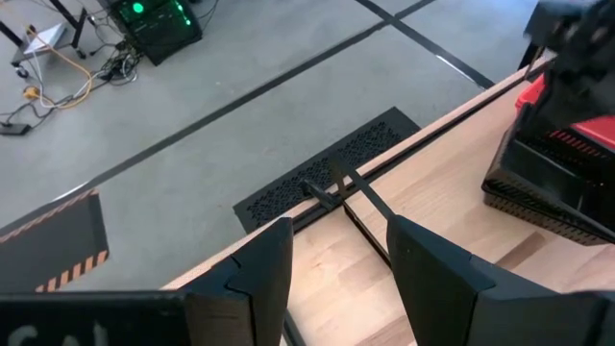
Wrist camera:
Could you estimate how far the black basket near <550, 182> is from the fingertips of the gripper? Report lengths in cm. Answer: 44.6 cm
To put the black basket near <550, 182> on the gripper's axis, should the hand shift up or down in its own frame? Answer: down
